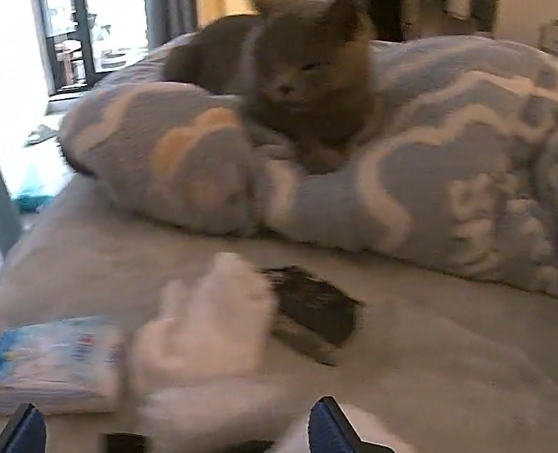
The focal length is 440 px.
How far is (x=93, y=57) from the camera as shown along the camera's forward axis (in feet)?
7.011

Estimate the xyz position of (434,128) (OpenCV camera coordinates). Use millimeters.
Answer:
(122, -77, 321)

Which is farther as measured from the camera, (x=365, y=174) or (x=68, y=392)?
(x=365, y=174)

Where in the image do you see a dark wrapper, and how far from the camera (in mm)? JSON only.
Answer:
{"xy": [313, 306], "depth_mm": 256}

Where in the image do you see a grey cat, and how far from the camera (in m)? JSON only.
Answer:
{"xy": [291, 84], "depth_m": 0.333}

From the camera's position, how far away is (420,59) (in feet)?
1.293

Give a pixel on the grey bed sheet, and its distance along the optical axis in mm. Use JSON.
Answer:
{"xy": [464, 414], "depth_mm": 215}

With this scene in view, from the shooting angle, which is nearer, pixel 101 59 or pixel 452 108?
pixel 452 108

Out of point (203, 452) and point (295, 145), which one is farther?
point (295, 145)

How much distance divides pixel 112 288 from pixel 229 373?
0.397 feet

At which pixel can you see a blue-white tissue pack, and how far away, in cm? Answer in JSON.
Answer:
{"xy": [54, 368], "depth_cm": 18.2}

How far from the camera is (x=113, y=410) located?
0.180m

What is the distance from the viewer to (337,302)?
26.5cm

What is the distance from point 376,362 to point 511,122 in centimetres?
24.7

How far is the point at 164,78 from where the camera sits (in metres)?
0.488

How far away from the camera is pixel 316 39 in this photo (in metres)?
0.313

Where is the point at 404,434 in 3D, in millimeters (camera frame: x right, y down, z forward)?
(68, 101, 200)

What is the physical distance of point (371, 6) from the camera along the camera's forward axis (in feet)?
5.277

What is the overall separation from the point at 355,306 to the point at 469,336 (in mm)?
88

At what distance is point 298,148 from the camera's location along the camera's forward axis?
1.168 feet

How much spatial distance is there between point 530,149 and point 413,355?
244 mm
